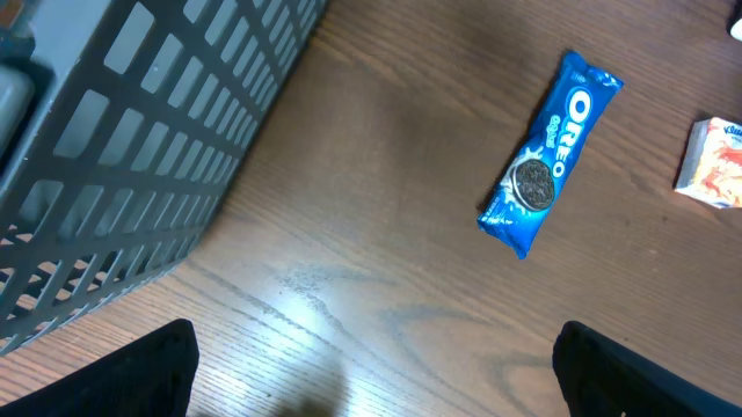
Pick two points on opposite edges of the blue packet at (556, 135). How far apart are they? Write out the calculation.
True size ≈ 19.1 cm
Edge pixels: (499, 238), (595, 68)
Apparent size = √((595 − 499)² + (238 − 68)²) = 195 px
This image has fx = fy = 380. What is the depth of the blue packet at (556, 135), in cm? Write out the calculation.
Depth = focal length × true size ÷ apparent size = 380 × 19.1 ÷ 195 = 37.2 cm
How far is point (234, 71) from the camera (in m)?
0.231
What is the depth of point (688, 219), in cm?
37.8
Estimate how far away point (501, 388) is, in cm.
36.3
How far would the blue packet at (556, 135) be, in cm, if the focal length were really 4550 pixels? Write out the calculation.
Depth = focal length × true size ÷ apparent size = 4550 × 19.1 ÷ 195 = 445.7 cm
